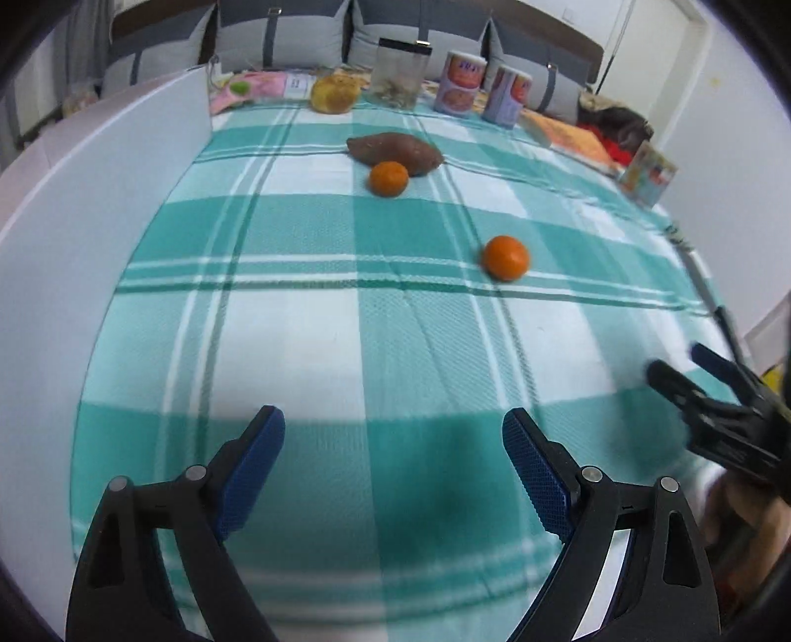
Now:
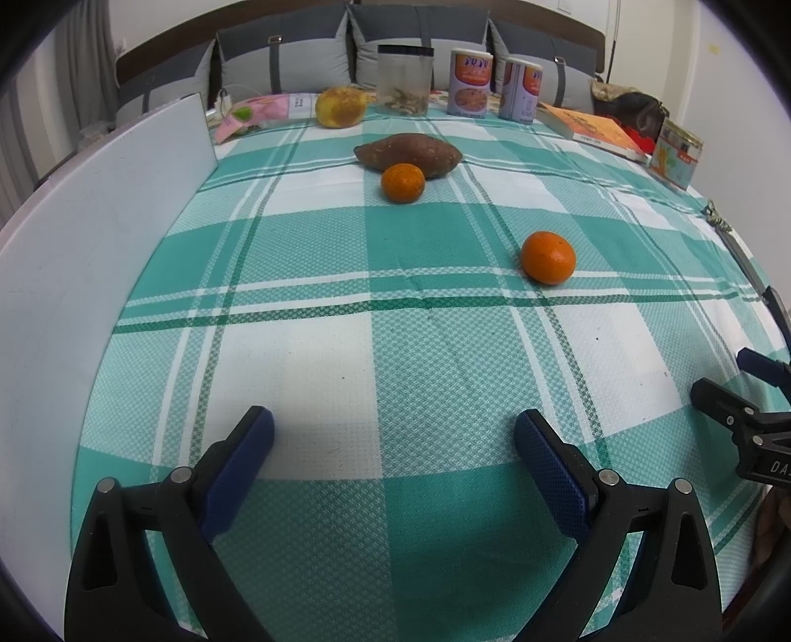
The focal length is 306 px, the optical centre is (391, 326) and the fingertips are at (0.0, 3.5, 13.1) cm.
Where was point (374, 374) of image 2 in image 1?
[359, 339]
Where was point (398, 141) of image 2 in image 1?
[388, 140]
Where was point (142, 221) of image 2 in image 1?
[144, 187]
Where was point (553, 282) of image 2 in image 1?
[509, 278]
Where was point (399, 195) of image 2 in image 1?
[384, 189]
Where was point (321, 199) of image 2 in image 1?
[314, 184]
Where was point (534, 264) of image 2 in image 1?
[494, 262]
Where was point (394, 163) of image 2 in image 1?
[383, 160]
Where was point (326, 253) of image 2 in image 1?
[319, 234]
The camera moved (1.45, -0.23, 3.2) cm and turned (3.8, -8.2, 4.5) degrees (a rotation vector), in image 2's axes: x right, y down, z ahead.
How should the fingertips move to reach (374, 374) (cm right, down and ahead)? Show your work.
Same point in image 1: (359, 339)
Lens distortion: small
With the camera's turn undone = (359, 339) rotated by (-3.8, 8.2, -4.5) degrees = (405, 360)
Shift in x = 405 - 374 = 31 px
Pixels from centre = 405 - 391 = 14 px
Depth = (focal length * move right - pixels from centre * move ahead) / shift = (306 * 1.45 - 14 * 3.2) / 31 = (443.7 - 44.8) / 31 = 398.9 / 31 = 12.9 cm
Right of the camera = (x - centre x) * depth / focal length = (374 - 391) * 12.9 / 306 = -0.7 cm
Down from the camera = (y - centre y) * depth / focal length = (374 - 326) * 12.9 / 306 = 2.0 cm
From the fingertips = (right, down, depth) - fingertips = (-0.7, 2.0, 12.9) - (0.0, 3.5, 13.1) = (-0.7, -1.5, -0.2) cm
Between the fingers? maybe
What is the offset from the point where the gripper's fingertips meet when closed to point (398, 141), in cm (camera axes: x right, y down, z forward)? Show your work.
Same point in image 1: (388, 140)
Lens distortion: too large to triangulate
Depth: about 21.4 cm
Right of the camera: about 0.5 cm
Down from the camera: about -14.9 cm
From the fingertips = (right, down, depth) - fingertips = (0.5, -14.9, 21.4) - (0.0, 3.5, 13.1) = (0.5, -18.4, 8.3) cm
Between the fingers? no
